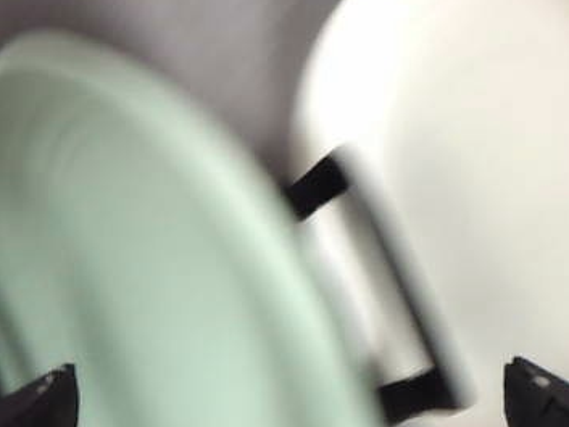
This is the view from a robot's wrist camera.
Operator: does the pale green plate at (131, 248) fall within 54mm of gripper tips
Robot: No
